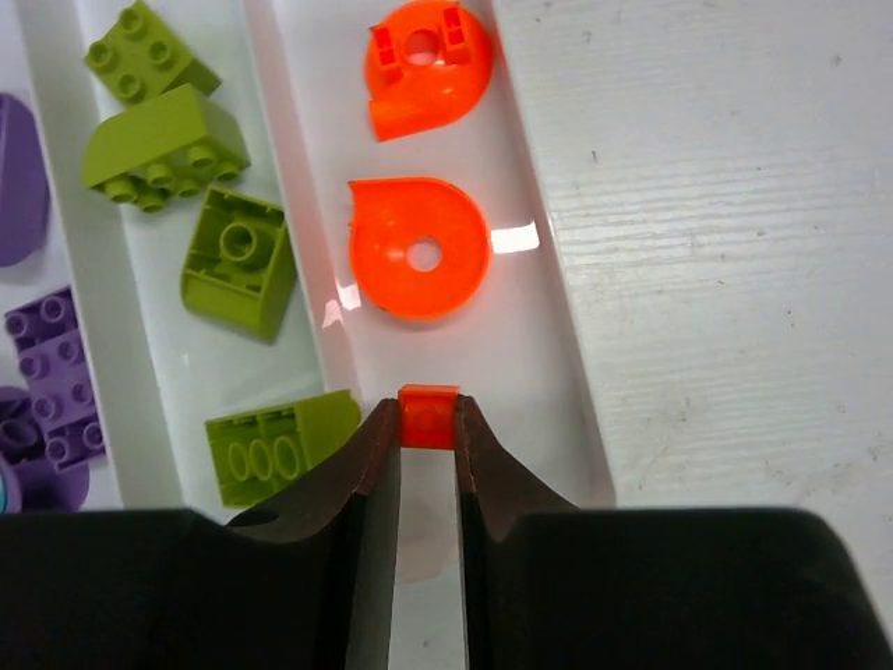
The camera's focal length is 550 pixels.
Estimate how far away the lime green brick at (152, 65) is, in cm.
19.4
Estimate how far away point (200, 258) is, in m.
0.19
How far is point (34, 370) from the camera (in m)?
0.20
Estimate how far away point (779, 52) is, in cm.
19.0
